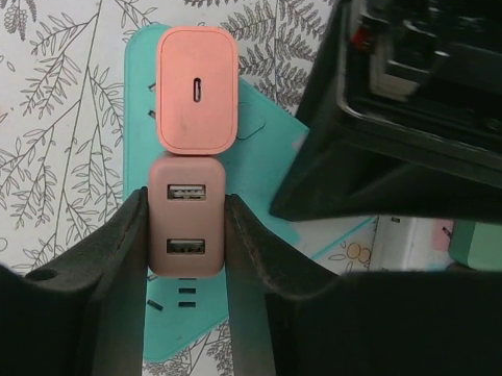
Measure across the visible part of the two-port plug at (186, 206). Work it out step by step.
True span ≈ 4.0 cm
Opposite edges: (186, 156), (186, 277)
Span in the image = 277 - 156 = 121 px
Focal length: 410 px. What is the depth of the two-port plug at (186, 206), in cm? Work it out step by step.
Depth = focal length * true span / span in the image = 410 * 4.0 / 121 = 13.6 cm
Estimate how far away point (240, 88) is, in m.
0.18
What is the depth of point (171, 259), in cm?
13.3
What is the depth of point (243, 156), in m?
0.18
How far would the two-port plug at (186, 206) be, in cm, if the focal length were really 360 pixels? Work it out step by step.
Depth = focal length * true span / span in the image = 360 * 4.0 / 121 = 11.9 cm
